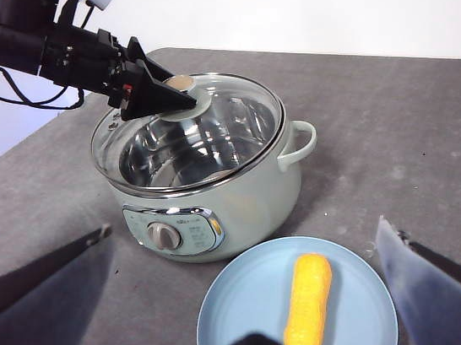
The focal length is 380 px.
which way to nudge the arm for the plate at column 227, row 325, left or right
Left, no doubt.
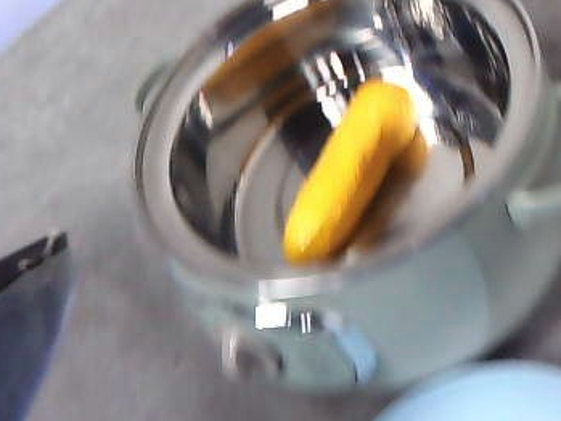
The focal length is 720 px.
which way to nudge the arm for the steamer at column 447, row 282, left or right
Right, no doubt.
